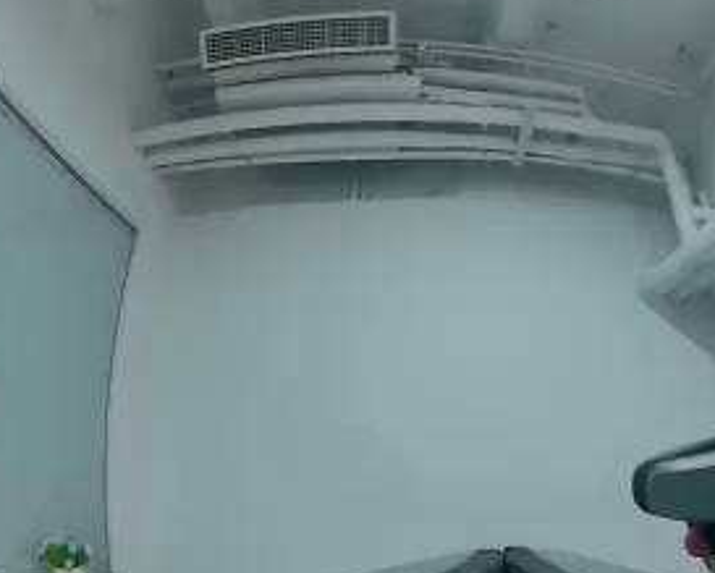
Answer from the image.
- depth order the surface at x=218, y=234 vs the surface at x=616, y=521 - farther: The surface at x=218, y=234.
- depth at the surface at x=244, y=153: 2.18 m.
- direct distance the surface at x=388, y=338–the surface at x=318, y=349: 0.36 m.
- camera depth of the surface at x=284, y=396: 1.96 m.
